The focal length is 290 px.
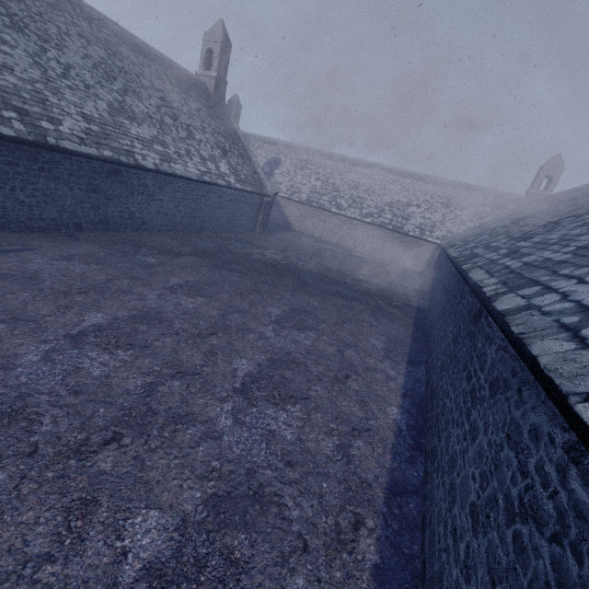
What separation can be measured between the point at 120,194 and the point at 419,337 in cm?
1311

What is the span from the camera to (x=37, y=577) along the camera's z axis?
2.52 meters

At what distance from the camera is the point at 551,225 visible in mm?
9039

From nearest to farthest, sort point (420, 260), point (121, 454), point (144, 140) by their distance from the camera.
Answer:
point (121, 454), point (144, 140), point (420, 260)

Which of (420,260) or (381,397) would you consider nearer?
(381,397)

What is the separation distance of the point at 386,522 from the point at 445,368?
3.30 meters

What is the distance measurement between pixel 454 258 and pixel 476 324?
6.67 m

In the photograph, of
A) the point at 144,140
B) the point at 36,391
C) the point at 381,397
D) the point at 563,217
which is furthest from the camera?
the point at 144,140

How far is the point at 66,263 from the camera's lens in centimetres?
841

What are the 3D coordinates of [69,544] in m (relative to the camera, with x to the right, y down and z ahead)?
(-2.12, 2.35, 2.78)

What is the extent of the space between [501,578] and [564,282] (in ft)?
11.4

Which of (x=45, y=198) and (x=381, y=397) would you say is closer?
(x=381, y=397)

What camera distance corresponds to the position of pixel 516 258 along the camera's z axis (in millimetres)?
6484

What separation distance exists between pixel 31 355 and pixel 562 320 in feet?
23.7

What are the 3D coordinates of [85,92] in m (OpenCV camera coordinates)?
(-8.18, -7.89, 11.50)

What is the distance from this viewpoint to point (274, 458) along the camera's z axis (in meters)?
4.26

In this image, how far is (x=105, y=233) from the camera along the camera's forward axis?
12055 mm

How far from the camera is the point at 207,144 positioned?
17.7 metres

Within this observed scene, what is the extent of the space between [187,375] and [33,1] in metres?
16.5

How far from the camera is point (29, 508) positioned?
2.95 metres

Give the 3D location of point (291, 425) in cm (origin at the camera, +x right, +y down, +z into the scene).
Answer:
(-5, 220, 495)

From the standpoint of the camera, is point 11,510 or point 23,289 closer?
point 11,510

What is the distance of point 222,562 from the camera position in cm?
296
